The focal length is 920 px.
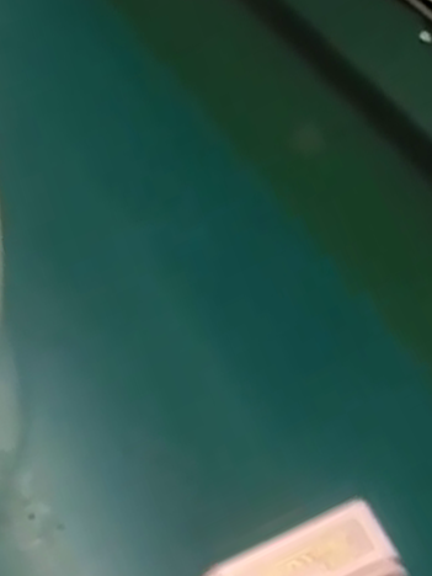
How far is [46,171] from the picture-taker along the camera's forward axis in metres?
1.23

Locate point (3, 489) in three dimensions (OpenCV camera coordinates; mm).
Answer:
(-169, 157, 755)

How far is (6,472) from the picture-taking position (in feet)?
2.48

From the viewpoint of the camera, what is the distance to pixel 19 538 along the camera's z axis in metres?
0.72

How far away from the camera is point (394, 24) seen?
1236 mm

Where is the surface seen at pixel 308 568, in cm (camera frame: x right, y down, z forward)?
(5.8, 17.4, 61.4)

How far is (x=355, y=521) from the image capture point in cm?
63.2

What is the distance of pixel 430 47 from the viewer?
1182 mm

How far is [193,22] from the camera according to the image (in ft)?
4.49

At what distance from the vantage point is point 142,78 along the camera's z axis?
4.388 feet

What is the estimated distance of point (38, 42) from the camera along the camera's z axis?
1.31m
